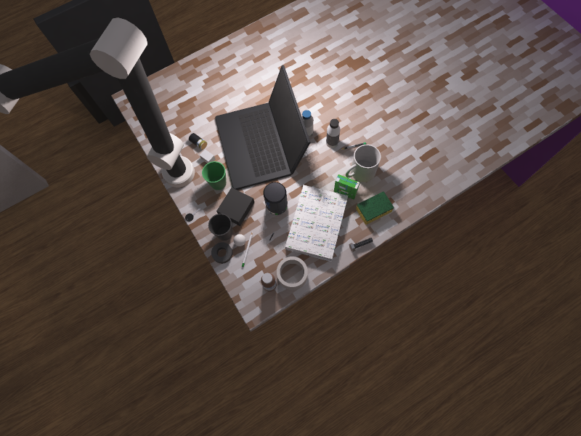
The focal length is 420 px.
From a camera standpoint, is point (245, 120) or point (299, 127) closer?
point (299, 127)

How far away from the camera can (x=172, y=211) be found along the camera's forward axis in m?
2.456

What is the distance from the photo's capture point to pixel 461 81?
1596 mm

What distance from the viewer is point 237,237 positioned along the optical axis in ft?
4.470

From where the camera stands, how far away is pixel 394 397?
2.066m

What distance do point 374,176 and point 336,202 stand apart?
175 mm

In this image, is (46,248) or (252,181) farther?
(46,248)

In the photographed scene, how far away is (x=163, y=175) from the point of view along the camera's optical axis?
1.456 meters

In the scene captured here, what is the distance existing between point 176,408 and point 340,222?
1369mm

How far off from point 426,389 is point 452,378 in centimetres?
13.8

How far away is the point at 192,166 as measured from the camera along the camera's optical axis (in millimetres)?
1467

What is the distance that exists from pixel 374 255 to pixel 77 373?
166.6 centimetres

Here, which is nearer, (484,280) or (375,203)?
(375,203)

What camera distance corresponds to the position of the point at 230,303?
225.5 cm

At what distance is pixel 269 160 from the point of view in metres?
1.489

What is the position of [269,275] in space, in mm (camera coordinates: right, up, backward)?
(-62, -172, -1255)

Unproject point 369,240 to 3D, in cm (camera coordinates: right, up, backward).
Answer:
(25.5, -7.2, -136.5)

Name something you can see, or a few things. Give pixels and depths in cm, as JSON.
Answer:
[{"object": "laptop", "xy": [264, 137], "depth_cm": 152.2}, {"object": "battery", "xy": [197, 141], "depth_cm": 150.3}, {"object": "book", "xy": [317, 223], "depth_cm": 137.6}]
